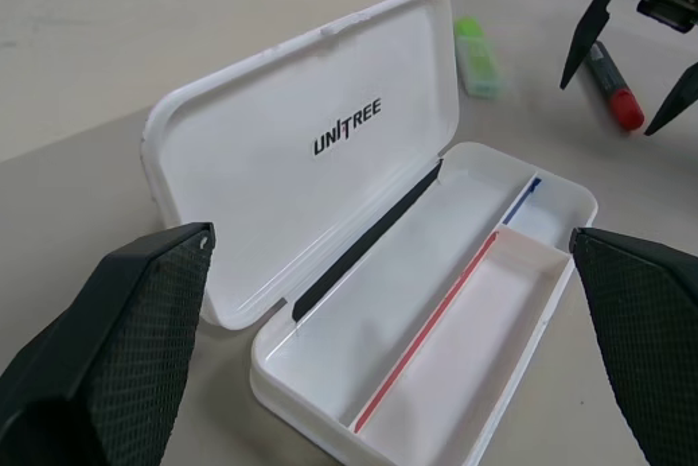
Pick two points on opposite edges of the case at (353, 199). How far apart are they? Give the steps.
Actual size ~ 12.5 cm
Opposite edges: (251, 58), (505, 407)
Apparent size = sqrt((505 - 251)**2 + (407 - 58)**2) = 432 px
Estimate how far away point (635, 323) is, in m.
0.080
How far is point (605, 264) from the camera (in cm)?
9.0
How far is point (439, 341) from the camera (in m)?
0.190
